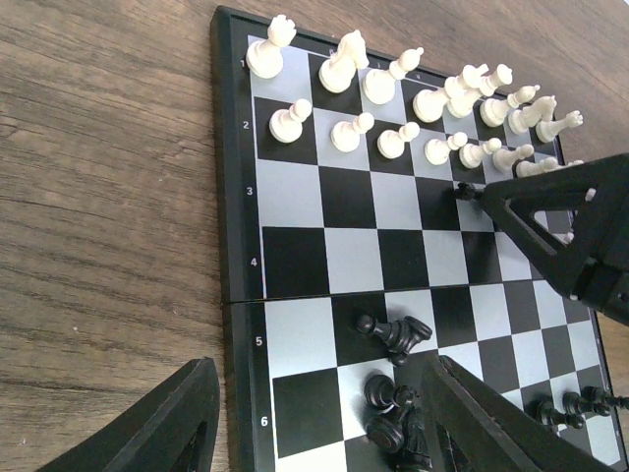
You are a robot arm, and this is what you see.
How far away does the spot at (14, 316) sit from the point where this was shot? 136 mm
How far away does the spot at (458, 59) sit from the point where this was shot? 296 mm
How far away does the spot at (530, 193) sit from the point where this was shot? 207 mm
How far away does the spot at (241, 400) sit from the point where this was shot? 153 mm
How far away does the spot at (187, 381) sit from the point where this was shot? 77 mm
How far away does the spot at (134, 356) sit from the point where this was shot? 152 mm
